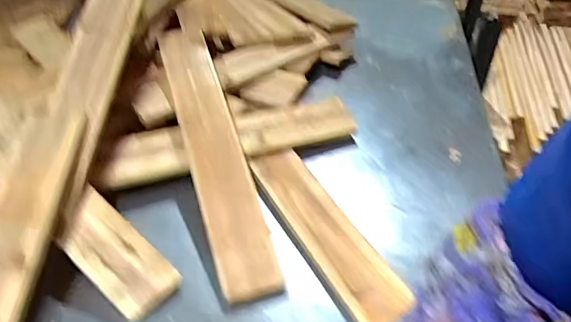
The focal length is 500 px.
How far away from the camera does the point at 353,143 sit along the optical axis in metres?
0.834

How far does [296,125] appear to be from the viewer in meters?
0.824

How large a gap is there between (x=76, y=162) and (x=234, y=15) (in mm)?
501

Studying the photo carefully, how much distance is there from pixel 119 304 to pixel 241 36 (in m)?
0.559

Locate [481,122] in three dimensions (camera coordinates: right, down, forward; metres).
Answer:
(0.343, -0.067, 0.878)

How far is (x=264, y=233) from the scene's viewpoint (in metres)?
0.664

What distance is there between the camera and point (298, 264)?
2.099 feet

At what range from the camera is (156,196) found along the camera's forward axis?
0.723m

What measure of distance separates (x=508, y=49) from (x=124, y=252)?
0.853 m

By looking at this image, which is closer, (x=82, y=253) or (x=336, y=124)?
(x=82, y=253)

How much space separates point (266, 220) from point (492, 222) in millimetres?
410

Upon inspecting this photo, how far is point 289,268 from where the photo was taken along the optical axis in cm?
63.7

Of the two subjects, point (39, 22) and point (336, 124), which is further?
point (39, 22)

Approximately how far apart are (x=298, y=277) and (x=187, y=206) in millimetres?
194

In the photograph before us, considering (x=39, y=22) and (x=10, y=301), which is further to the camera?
(x=39, y=22)

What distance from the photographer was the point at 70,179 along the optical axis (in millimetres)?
629

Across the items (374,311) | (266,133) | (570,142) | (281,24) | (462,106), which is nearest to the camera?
(570,142)

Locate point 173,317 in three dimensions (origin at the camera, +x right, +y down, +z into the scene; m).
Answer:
(-0.133, 0.186, 0.597)

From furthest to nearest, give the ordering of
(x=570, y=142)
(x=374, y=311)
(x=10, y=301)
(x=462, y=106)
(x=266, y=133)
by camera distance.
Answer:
(x=462, y=106) → (x=266, y=133) → (x=374, y=311) → (x=10, y=301) → (x=570, y=142)

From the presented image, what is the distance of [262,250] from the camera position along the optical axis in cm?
64.9

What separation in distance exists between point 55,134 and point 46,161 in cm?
4.3

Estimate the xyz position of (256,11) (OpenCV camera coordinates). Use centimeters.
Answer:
(-5.9, -30.5, 102.6)

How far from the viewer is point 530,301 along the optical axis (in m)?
0.276
